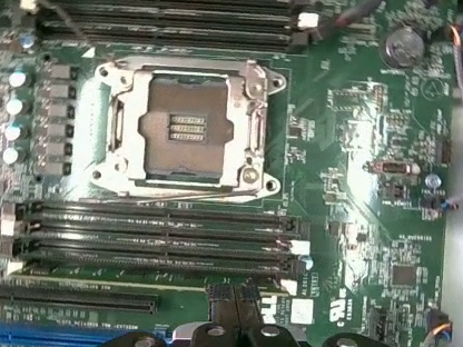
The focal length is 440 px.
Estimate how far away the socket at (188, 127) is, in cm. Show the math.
True size ≈ 8.4 cm
Endpoints: (107, 125), (265, 130)
Apparent size = √((265 - 107)² + (130 - 125)²) = 158 px
Distance = focal length · true size / apparent size = 440 · 8.4 / 158 = 23.4 cm
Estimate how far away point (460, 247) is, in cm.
25.1
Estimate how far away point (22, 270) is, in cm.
23.7
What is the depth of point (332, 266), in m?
0.237
